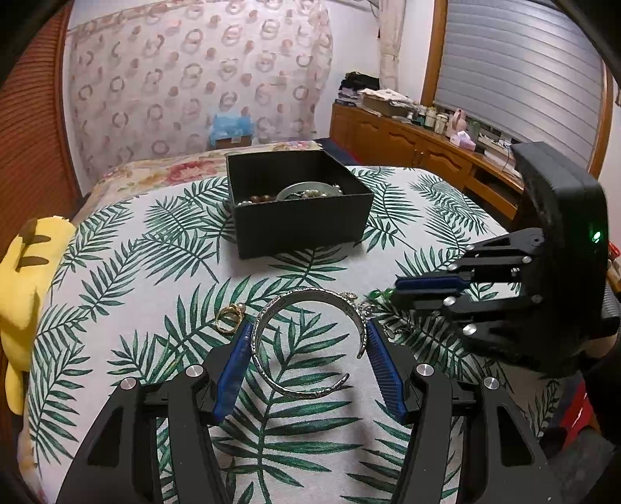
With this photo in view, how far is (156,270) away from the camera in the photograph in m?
0.191

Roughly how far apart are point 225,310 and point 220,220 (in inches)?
4.97

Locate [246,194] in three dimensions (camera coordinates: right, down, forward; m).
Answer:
(-0.081, -0.088, 0.286)

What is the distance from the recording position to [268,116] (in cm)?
180.5

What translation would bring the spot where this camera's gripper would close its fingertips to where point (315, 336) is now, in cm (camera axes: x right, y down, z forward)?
(0.4, 1.7, 3.5)

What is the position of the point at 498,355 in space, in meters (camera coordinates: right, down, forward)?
(0.102, 0.050, 0.093)

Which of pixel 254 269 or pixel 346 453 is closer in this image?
pixel 346 453

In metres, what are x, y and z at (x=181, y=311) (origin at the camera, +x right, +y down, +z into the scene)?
(-0.101, 0.037, 0.165)

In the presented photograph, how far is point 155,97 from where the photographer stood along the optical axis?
123.9cm

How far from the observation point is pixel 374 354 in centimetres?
10.3

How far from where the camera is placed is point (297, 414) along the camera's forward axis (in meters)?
0.124

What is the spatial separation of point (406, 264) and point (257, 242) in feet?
0.487

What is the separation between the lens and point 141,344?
138 mm

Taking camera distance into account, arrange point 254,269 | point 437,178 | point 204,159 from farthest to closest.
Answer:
point 204,159
point 437,178
point 254,269

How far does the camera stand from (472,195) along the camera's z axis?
115.5 centimetres

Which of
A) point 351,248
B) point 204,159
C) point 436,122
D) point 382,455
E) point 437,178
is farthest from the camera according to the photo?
point 436,122

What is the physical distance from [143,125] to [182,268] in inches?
79.89

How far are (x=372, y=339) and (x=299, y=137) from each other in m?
2.290

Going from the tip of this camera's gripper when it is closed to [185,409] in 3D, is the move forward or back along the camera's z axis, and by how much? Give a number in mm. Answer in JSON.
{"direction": "back", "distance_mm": 76}

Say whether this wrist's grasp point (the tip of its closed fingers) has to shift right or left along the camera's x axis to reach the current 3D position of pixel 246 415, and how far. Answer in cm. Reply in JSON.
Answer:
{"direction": "left", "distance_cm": 3.8}

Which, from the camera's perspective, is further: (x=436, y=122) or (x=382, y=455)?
(x=436, y=122)

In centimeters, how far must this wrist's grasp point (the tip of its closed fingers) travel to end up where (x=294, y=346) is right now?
3.7

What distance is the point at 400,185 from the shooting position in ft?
1.233

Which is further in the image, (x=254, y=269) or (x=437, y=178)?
(x=437, y=178)

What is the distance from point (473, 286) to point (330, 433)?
210 mm

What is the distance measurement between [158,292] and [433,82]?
7.389 ft

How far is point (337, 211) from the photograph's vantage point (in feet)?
0.685
